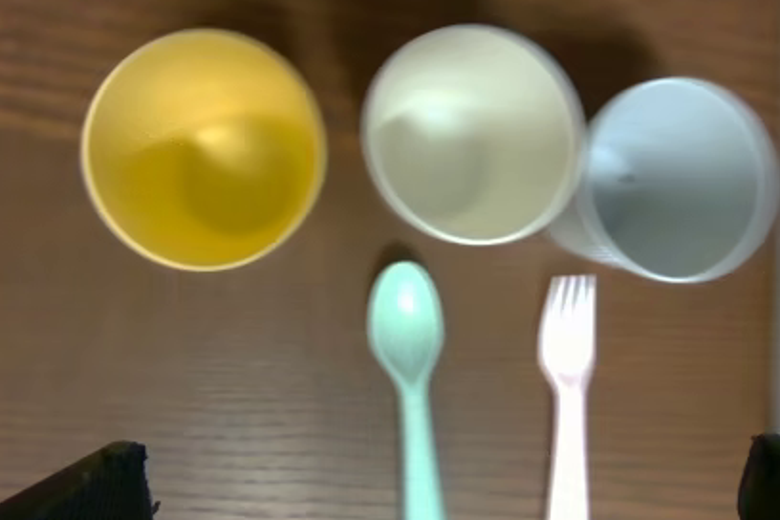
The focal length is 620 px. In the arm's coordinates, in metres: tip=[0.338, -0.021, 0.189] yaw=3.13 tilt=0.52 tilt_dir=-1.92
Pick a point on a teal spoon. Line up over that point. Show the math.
Teal spoon: at (404, 304)
Spot straight below the gripper: (348, 337)
Error right in the picture ≈ 0.025 m
Error up in the picture ≈ 0.015 m
Picture right, in the arm's axes = (cos(yaw), sin(yaw)) = (cos(3.13), sin(3.13)) = (-1.000, 0.012)
Picture up, in the arm's axes = (-sin(yaw), cos(yaw)) = (-0.012, -1.000)
Move = error right × picture right + error up × picture up = 0.025 × (-1.000, 0.012) + 0.015 × (-0.012, -1.000) = (-0.025, -0.015) m
Target = tip + move = (0.338, -0.021) + (-0.025, -0.015) = (0.313, -0.036) m
Length of the move = √((-0.025)² + (-0.015)²) = 0.029 m
Lined up already (within 0.02 m)? 0.029 ≥ 0.02, so no
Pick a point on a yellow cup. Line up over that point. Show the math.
Yellow cup: at (205, 138)
Spot straight below the gripper: (348, 337)
Error right in the picture ≈ -0.065 m
Error up in the picture ≈ 0.089 m
Picture right, in the arm's axes = (cos(yaw), sin(yaw)) = (cos(3.13), sin(3.13)) = (-1.000, 0.012)
Picture up, in the arm's axes = (-sin(yaw), cos(yaw)) = (-0.012, -1.000)
Move = error right × picture right + error up × picture up = -0.065 × (-1.000, 0.012) + 0.089 × (-0.012, -1.000) = (0.064, -0.090) m
Target = tip + move = (0.338, -0.021) + (0.064, -0.090) = (0.402, -0.111) m
Length of the move = √(0.064² + (-0.090)²) = 0.110 m
Lined up already (within 0.02 m)? 0.110 ≥ 0.02, so no
